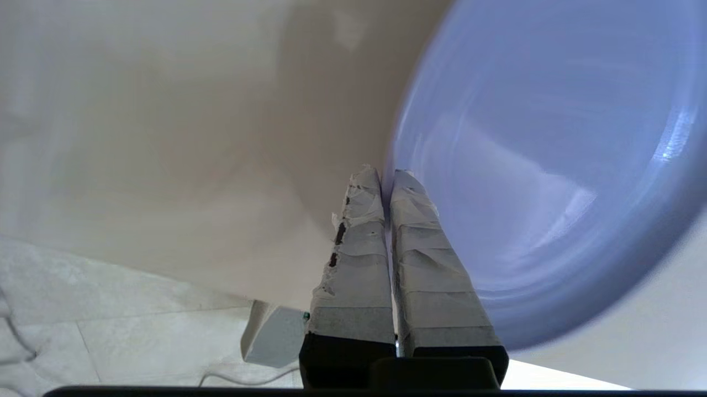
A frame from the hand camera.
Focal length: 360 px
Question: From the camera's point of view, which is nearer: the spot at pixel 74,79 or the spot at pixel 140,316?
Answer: The spot at pixel 74,79

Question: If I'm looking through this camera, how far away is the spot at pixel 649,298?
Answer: 237 mm

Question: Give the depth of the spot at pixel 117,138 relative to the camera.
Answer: 146 mm

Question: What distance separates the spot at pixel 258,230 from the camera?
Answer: 172 mm

